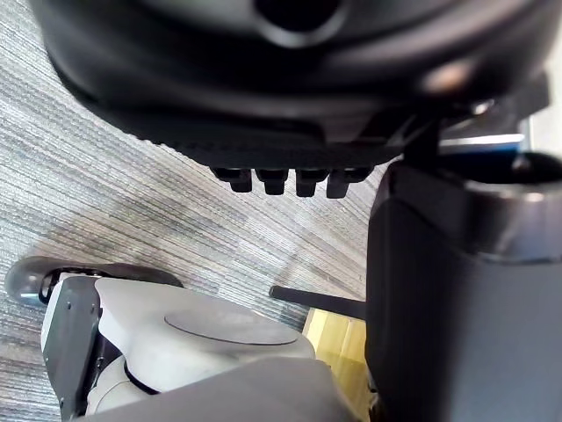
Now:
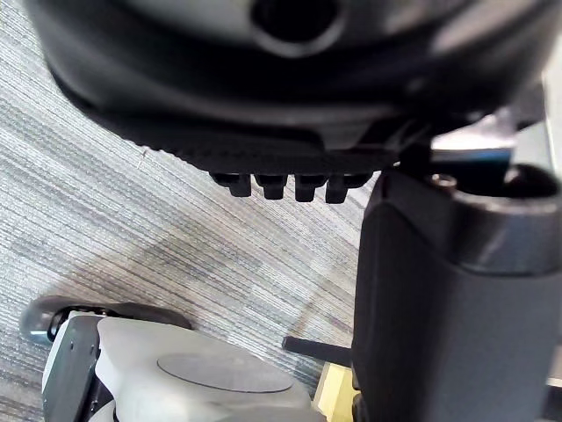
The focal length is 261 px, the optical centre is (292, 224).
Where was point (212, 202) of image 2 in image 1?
hidden
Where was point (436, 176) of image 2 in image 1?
moved
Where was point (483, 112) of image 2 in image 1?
moved
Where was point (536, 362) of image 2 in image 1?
out of view
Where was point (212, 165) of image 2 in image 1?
on the gripper
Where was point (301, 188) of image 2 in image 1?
on the gripper
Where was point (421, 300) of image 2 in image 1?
on the gripper
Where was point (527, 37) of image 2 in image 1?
on the gripper
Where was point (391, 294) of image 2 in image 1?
on the gripper
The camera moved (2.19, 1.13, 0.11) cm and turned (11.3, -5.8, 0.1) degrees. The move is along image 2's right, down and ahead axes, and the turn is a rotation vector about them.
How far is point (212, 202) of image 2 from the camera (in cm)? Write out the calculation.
Same point in image 1: hidden, so can't triangulate
Depth by eye ≈ 41.9 cm
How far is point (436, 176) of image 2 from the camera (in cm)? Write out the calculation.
Same point in image 1: it moved, so can't triangulate
Depth by eye ≈ 4.8 cm
